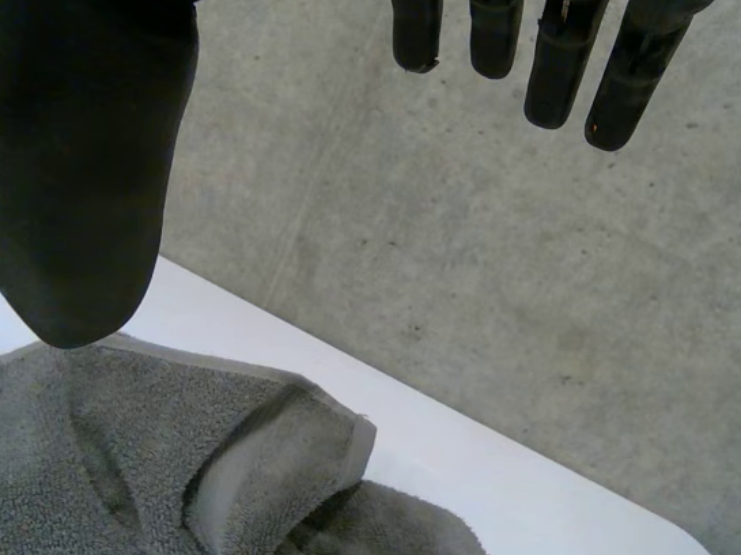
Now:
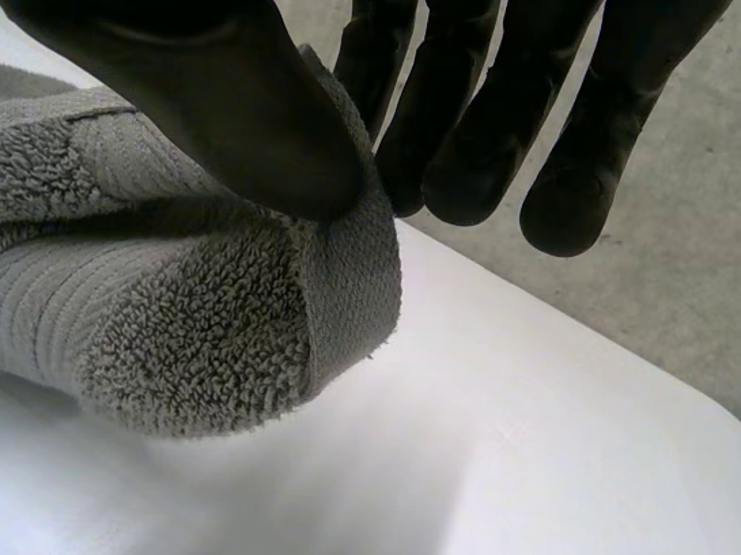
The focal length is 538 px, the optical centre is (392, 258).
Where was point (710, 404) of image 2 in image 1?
[678, 537]
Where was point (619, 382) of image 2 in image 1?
[590, 540]
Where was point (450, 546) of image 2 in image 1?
out of view
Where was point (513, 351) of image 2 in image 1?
[488, 530]
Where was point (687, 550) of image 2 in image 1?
out of view
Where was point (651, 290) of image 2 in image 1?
[614, 426]
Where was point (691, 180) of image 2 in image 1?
[640, 325]
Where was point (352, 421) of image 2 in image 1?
out of view
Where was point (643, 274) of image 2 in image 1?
[605, 411]
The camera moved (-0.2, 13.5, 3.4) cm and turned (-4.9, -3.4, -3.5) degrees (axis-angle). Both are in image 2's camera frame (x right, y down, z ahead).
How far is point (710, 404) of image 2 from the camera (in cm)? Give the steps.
Match in image 1: (678, 537)
Lens distortion: small
Corrected for the turn = (678, 537) rotated by (4.9, 3.4, 3.5) degrees = (691, 506)
Disparity in y = 506 - 404 = 102 px
Pixels from centre = 506 - 258 = 248 px
Depth = (focal length × move down - pixels from centre × move ahead) / disparity = (538 × 13.5 - 248 × 3.4) / 102 = (7263 - 843.2) / 102 = 6419.8 / 102 = 62.9 cm
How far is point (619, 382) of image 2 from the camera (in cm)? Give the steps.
Match in image 1: (590, 540)
Lens distortion: small
Corrected for the turn = (590, 540) rotated by (4.9, 3.4, 3.5) degrees = (602, 501)
Disparity in y = 501 - 382 = 119 px
Pixels from centre = 501 - 258 = 243 px
Depth = (focal length × move down - pixels from centre × move ahead) / disparity = (538 × 13.5 - 243 × 3.4) / 119 = (7263 - 826.2) / 119 = 6436.8 / 119 = 54.1 cm
